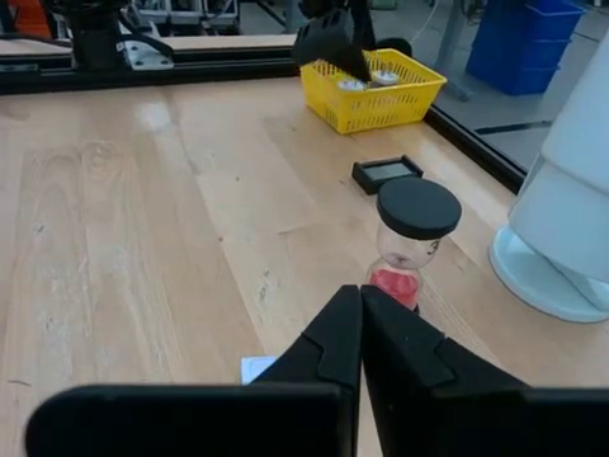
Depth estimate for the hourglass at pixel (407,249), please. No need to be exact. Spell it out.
twenty-three centimetres
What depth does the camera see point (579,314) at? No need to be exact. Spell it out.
twenty-nine centimetres
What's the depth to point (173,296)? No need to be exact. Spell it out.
twenty-eight centimetres
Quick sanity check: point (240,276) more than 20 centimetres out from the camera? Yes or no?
yes
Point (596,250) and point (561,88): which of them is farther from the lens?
point (561,88)
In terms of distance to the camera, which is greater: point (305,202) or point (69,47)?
point (69,47)
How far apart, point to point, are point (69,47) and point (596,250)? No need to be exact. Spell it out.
sixty-three centimetres
